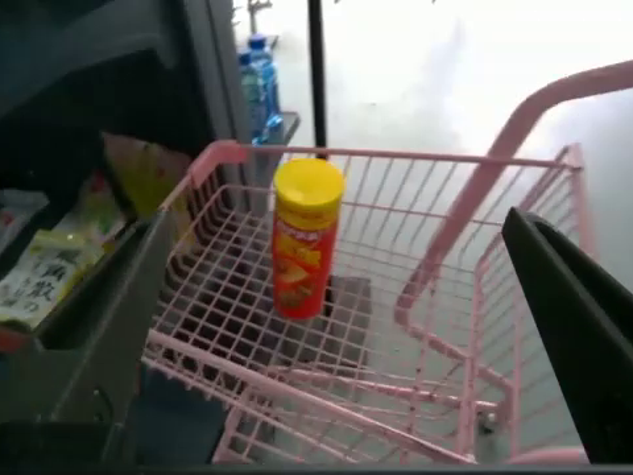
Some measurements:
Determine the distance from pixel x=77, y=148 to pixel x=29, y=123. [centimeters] approximately 8.8 centimeters
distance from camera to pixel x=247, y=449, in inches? approximately 32.3 inches
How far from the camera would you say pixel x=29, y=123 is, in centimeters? approximately 69.8 centimeters
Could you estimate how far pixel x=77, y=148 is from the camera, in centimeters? approximately 70.6 centimeters
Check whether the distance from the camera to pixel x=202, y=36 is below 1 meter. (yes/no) yes
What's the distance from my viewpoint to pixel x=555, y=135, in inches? approximately 73.0 inches
